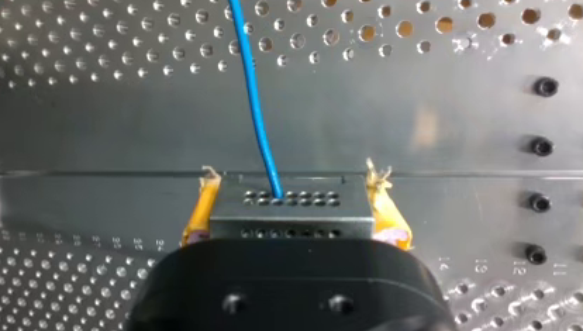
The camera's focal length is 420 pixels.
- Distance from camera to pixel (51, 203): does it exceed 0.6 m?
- No
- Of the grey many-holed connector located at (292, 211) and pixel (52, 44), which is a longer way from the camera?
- Pixel (52, 44)
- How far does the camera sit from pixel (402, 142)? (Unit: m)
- 0.242 m
